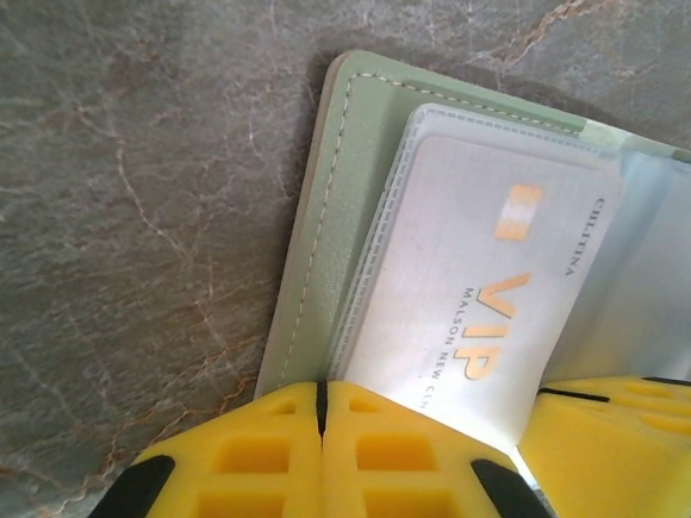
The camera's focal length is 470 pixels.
Find the depth of the white VIP card at pixel (475, 291). A rough figure will do. Reply in plain English.
The estimated depth of the white VIP card at pixel (475, 291) from the camera is 95mm.
Left or right: which way must the jaws travel to line up with the white VIP card at pixel (475, 291)? Reply in plain English.
The lateral correction needed for the white VIP card at pixel (475, 291) is to the right.
Which way, and how far, should the hand shift sideways to be centered on the open card holder at pixel (338, 208)? A rough figure will do. Reply in plain English.
Seen from the wrist camera, the open card holder at pixel (338, 208) is offset from the fingertips by 3mm right.
vertical gripper-frame offset to the white VIP card at pixel (475, 291)? A rough figure will do. Reply in plain English.
On the wrist cam picture, the white VIP card at pixel (475, 291) is away from where the fingers aim, vertically, by 20mm up.
